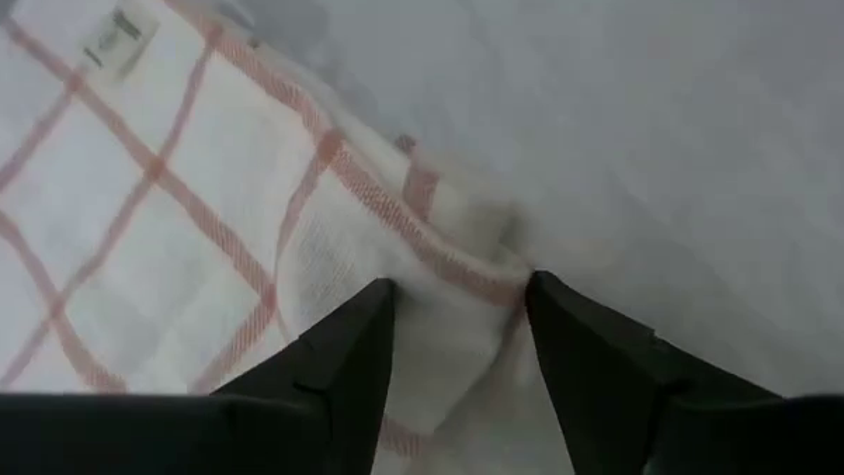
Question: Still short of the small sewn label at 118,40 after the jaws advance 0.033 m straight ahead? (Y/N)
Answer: Y

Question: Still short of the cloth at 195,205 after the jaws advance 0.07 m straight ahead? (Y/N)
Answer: N

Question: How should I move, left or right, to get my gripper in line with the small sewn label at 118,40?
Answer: Left

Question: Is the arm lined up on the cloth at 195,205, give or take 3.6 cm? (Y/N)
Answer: N

